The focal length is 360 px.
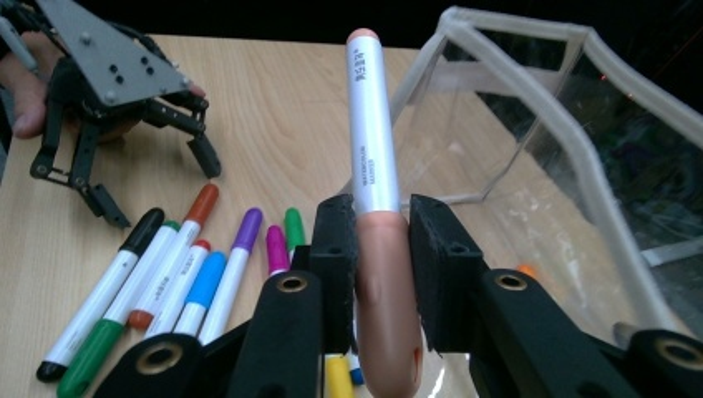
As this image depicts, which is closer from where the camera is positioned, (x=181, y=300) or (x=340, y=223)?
(x=340, y=223)

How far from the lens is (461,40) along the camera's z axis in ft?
0.695

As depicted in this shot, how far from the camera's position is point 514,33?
296mm

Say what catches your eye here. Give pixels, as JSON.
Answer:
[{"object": "peach-capped white marker", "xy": [373, 140]}]

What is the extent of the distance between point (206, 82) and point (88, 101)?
19.9cm

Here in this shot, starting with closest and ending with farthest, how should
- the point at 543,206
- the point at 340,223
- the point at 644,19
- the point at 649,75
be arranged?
the point at 340,223 → the point at 543,206 → the point at 644,19 → the point at 649,75

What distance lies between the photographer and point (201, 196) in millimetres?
317

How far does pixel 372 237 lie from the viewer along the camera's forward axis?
0.100 meters

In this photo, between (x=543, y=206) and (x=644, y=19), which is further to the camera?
(x=644, y=19)

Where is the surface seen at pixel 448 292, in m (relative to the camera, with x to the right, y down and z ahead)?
(0.021, 0.020, 0.077)

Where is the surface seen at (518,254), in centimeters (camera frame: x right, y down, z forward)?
(18.2, 5.9, 38.9)

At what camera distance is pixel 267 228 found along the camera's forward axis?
33.0 centimetres

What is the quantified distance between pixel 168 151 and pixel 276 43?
0.277 m

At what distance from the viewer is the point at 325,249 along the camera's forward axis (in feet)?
0.253

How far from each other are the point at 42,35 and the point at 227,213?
0.602 ft

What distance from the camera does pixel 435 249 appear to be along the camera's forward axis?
7.9cm

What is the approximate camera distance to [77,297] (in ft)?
0.828
